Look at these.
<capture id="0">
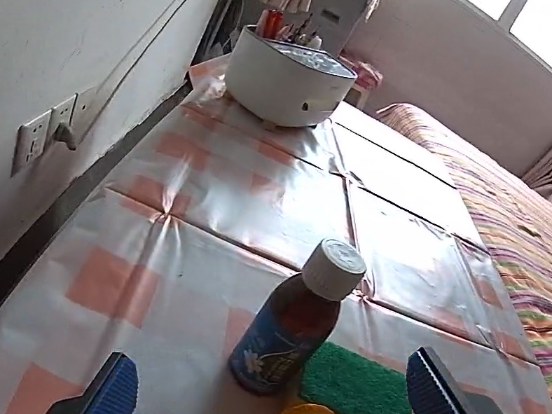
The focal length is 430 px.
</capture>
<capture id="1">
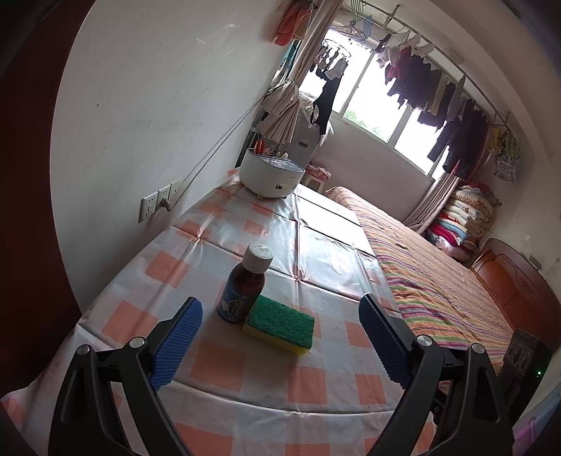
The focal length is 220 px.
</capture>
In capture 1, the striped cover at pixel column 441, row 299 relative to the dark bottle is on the right.
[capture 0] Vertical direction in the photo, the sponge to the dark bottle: up.
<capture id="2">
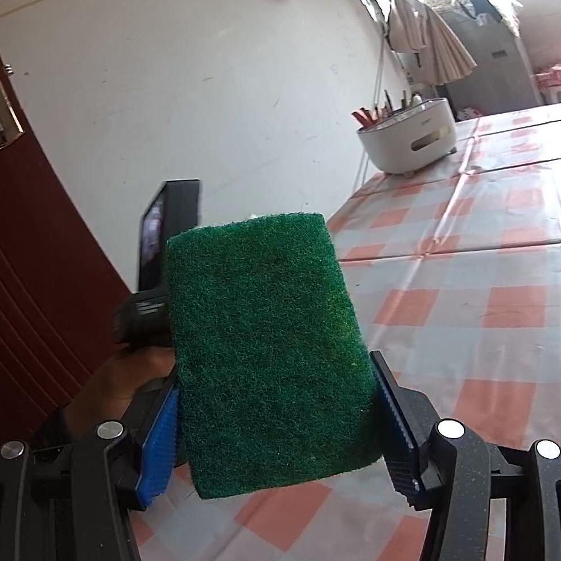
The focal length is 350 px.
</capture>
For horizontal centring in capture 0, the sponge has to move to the left.
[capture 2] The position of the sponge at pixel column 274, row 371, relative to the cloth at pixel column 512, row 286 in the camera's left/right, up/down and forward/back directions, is 22.1 centimetres left, 1.8 centimetres down and 17.6 centimetres back.
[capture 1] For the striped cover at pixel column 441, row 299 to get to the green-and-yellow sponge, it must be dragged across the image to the left.
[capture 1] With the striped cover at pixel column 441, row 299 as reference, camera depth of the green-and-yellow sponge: closer.
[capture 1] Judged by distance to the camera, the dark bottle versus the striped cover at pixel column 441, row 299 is closer.
